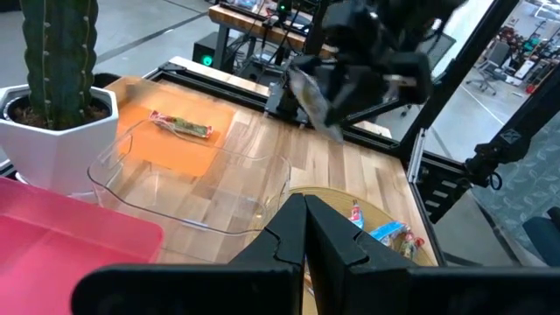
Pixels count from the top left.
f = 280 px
[request] At what distance from the camera does point column 187, row 174 appear, in inches?
[reply] 20.9
[request] Please estimate how far point column 459, row 72 lies from the bar at pixel column 311, row 99. Measure in inches.
[reply] 21.5
[request] How far away does the bar at pixel column 311, row 99 sit from the point where this was shot, in inches?
[reply] 13.8
[request] Estimate the camera's range to point column 376, row 178. Measure in inches.
[reply] 28.7
[request] Compute the norm of the vector from point column 127, row 177 to point column 376, row 178. Measure in inches.
[reply] 22.2
[request] Tell me the distance from the viewpoint to point column 127, row 177. Measure in inches.
[reply] 18.9
[request] From this vantage point, how far off is point column 459, row 72, in inches?
[reply] 27.4
[request] Give the depth of point column 307, row 203 relative to the camera. Measure in inches.
[reply] 3.8
